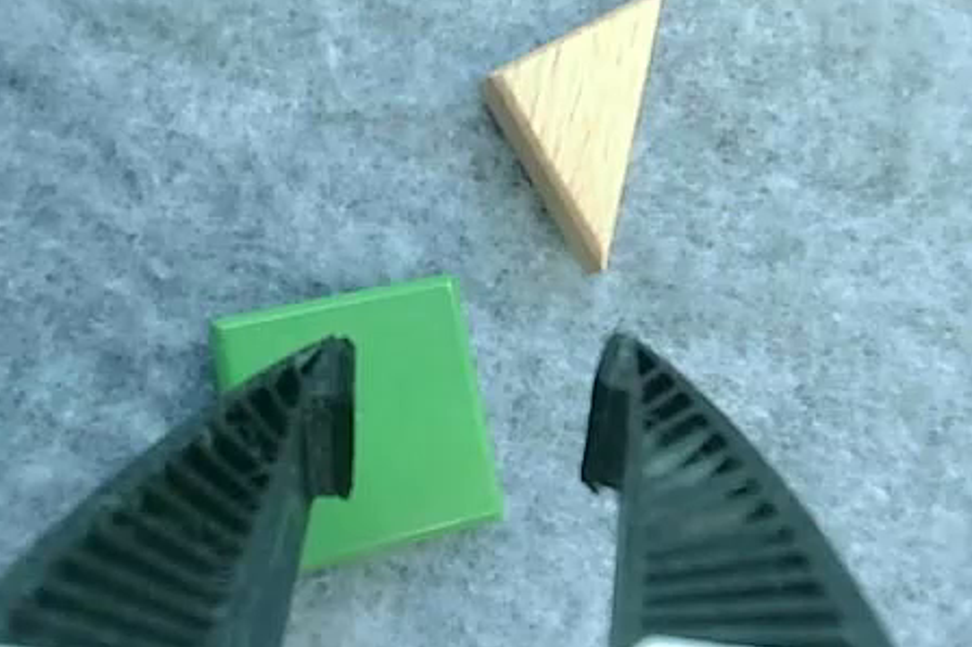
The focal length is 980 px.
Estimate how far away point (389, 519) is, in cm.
13.4
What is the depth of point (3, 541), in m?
0.130
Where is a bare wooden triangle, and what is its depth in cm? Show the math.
Position in the image: (584, 116)
Edges: (487, 103), (634, 132)
Apparent size = √((634 − 487)² + (132 − 103)²) = 150 px
True size ≈ 2.3 cm
Depth = focal length × true size / apparent size = 980 × 2.3 / 150 = 15.0 cm
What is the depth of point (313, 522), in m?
0.131
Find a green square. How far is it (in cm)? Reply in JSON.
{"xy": [372, 417], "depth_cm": 13.6}
